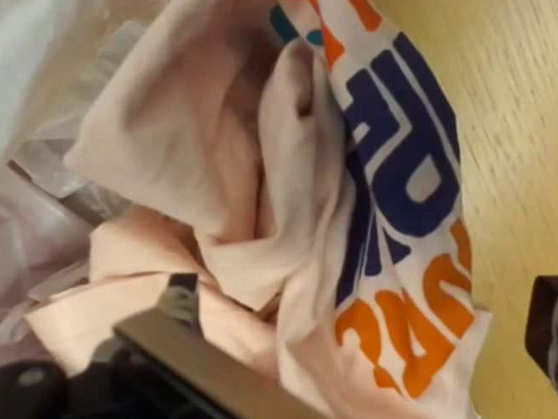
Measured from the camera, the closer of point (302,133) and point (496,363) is point (302,133).
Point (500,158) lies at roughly three hundred three millimetres from the camera.
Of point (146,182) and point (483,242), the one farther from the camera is point (483,242).
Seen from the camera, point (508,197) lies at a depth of three hundred eight millimetres.
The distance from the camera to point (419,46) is two hundred ninety millimetres.
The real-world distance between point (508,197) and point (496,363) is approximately ninety millimetres.
